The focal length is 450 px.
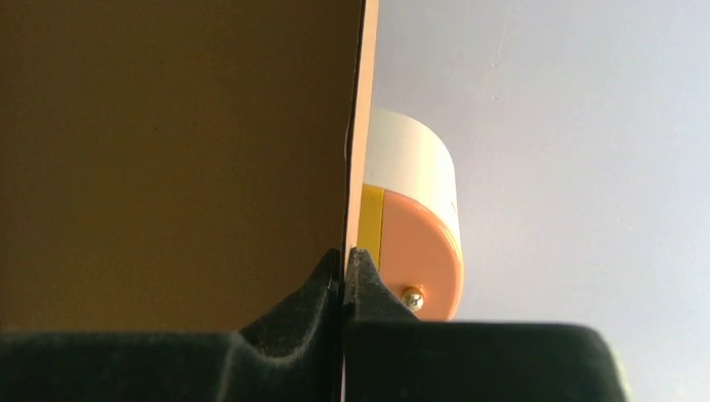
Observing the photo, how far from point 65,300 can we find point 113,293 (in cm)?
2.7

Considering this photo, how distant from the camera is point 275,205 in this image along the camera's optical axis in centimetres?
18.5

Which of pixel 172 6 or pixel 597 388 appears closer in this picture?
pixel 597 388

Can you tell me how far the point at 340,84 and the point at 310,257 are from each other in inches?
2.76

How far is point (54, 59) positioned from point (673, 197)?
66.5cm

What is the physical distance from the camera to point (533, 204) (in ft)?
1.950

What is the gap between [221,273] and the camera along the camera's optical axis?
0.637 feet

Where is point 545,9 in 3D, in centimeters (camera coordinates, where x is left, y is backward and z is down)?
(-22.5, -51.7, -22.6)

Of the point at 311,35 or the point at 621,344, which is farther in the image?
the point at 621,344

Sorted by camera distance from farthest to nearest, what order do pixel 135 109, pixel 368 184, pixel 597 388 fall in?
pixel 368 184, pixel 135 109, pixel 597 388

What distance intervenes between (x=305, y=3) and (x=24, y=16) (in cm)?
12.5

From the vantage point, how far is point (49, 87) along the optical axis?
0.197 m

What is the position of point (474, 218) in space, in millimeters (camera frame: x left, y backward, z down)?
(-166, -612, 25)

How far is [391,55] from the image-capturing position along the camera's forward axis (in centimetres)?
55.9

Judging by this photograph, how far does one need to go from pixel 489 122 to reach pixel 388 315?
0.524 m

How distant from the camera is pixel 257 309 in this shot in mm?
193

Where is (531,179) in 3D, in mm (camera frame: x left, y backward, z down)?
(-234, -584, -28)

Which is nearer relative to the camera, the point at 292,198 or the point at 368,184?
the point at 292,198

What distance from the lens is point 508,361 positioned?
0.032 metres

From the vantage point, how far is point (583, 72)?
53.3 centimetres

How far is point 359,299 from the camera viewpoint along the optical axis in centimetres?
9.6

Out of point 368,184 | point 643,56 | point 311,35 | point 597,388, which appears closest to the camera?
point 597,388

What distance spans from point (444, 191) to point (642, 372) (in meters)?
0.502
